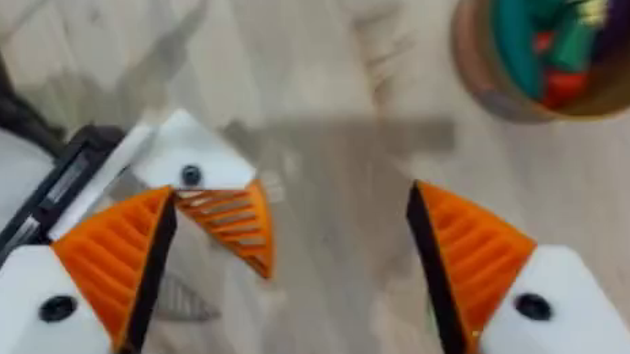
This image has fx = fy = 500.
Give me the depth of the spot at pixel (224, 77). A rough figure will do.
Approximately 42 centimeters.
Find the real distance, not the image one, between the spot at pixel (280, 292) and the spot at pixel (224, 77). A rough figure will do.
19 centimeters
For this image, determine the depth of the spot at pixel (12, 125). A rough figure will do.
The camera is 25 centimeters from the spot at pixel (12, 125).
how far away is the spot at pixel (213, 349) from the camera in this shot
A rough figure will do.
About 44 centimeters.
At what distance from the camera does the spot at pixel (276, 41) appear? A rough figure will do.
Looks like 41 centimeters.
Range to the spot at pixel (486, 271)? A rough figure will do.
13 centimeters from the camera.
